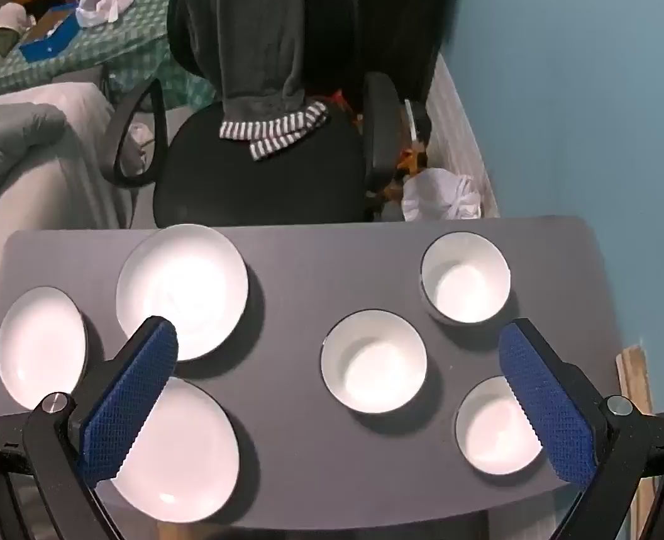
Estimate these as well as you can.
the surface at <656, 194> depth from viewpoint: 348 mm.
the surface at <661, 97> distance from lens: 301 mm.
farther of the surface at <94, 8> and the surface at <34, 237>: The surface at <94, 8>.
